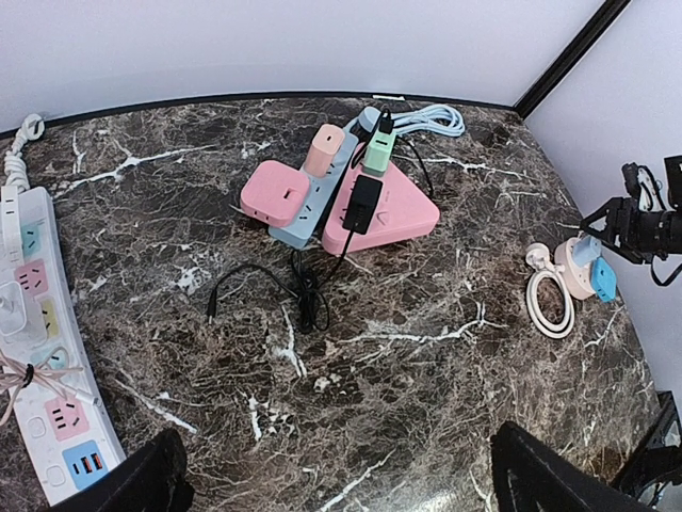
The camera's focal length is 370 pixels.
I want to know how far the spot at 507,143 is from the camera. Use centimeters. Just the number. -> 62.1
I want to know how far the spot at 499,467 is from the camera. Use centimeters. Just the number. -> 8.6
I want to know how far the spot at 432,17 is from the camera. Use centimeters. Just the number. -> 45.4
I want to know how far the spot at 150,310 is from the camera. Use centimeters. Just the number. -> 30.8
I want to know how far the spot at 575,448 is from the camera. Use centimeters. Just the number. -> 37.7
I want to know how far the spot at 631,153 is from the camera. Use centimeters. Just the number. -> 54.1
